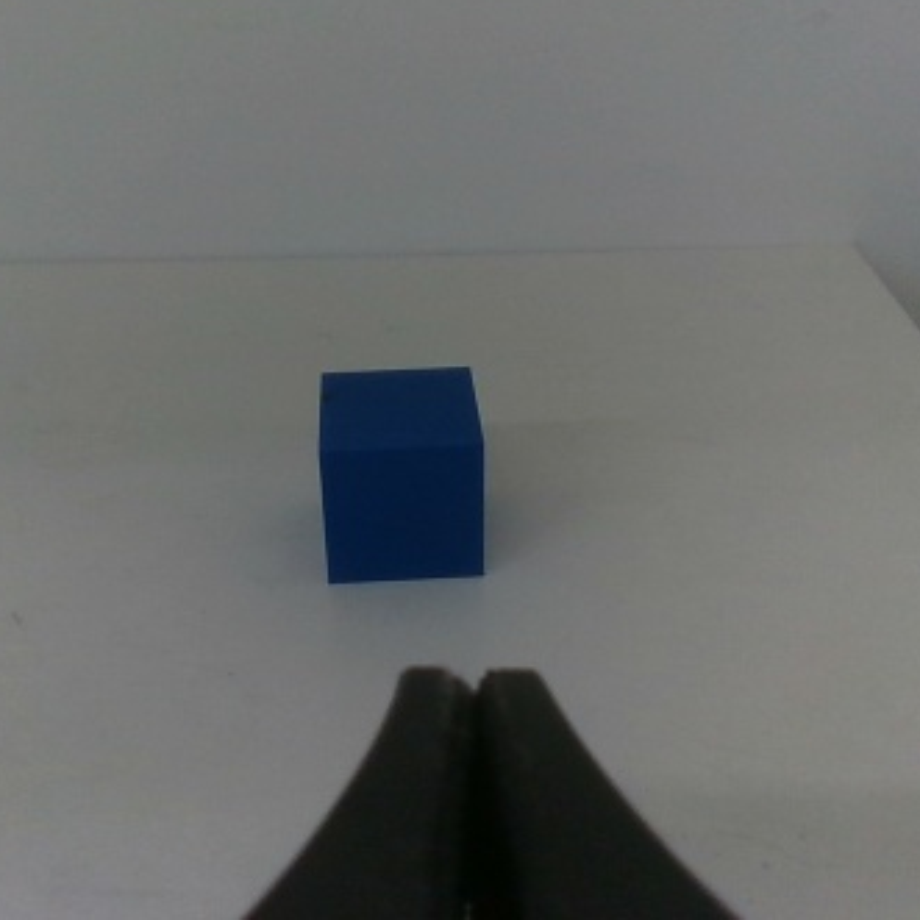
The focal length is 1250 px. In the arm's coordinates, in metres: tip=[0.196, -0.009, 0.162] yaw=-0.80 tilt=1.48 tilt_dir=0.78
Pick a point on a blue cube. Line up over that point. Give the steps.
Blue cube: pixel (401, 471)
Spot straight below the gripper: below the picture
Offset right in the picture ~ -0.011 m
Offset up in the picture ~ 0.245 m
Picture right, in the arm's axes = (cos(yaw), sin(yaw)) = (cos(-0.80), sin(-0.80)) = (0.697, -0.717)
Picture up, in the arm's axes = (-sin(yaw), cos(yaw)) = (0.717, 0.697)
Move = offset right * picture right + offset up * picture up = -0.011 * (0.697, -0.717) + 0.245 * (0.717, 0.697) = (0.168, 0.179) m
Goal = tip + move = (0.196, -0.009) + (0.168, 0.179) = (0.364, 0.170) m
Distance to move = sqrt(0.168**2 + 0.179**2) = 0.245 m
Lined up to begin with (within 0.02 m)? 0.245 >= 0.02, so no
